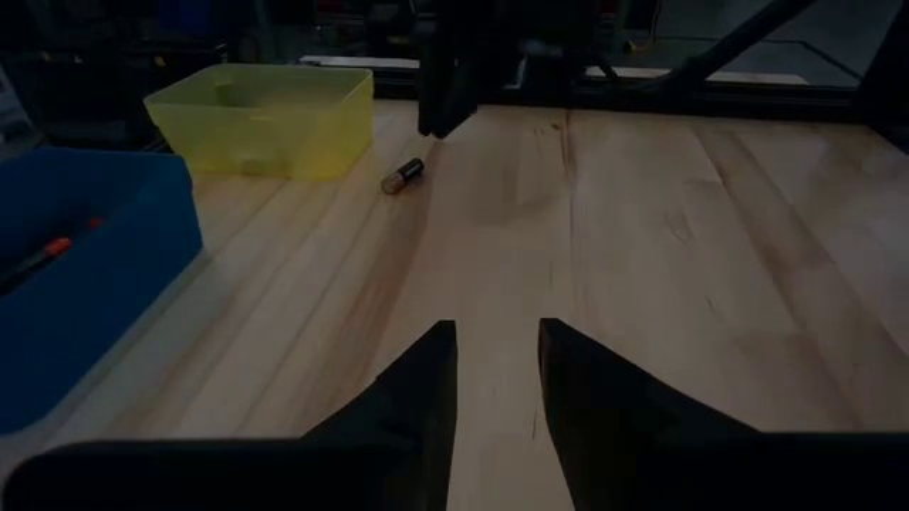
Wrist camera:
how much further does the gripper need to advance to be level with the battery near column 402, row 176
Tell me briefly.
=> Around 315 mm to go.
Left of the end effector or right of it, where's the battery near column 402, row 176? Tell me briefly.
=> The answer is left.
